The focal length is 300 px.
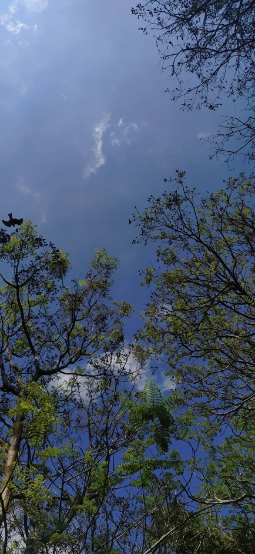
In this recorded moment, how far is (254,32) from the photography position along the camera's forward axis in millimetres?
5180

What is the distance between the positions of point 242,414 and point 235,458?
5.01 metres

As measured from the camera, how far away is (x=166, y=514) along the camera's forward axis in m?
4.09

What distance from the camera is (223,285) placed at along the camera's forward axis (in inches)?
294

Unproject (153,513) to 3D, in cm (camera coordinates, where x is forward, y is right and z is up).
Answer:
(454, 38, -354)

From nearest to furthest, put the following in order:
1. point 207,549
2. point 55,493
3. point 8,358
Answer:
point 55,493 < point 207,549 < point 8,358

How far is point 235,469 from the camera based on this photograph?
12.4 meters

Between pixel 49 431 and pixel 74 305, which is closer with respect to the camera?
pixel 49 431

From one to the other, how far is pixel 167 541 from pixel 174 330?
4363 mm

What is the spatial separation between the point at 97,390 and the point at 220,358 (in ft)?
12.1

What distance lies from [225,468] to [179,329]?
8465 mm

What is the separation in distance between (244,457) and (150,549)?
10.9 metres

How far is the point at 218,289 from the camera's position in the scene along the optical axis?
23.8 feet

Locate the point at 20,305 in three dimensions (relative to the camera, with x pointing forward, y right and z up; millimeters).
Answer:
(7332, -2590, -695)

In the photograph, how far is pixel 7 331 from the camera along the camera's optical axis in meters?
9.34

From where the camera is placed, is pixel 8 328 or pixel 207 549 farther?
pixel 8 328

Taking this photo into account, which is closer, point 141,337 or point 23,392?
point 23,392

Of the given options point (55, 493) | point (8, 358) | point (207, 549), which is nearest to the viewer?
point (55, 493)

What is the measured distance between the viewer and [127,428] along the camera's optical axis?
662 cm

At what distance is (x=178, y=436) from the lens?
18.8ft

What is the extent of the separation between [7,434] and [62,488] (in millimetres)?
6316

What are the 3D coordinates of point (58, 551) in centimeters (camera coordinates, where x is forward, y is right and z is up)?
(584, -133, -528)

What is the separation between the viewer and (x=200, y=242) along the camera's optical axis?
293 inches
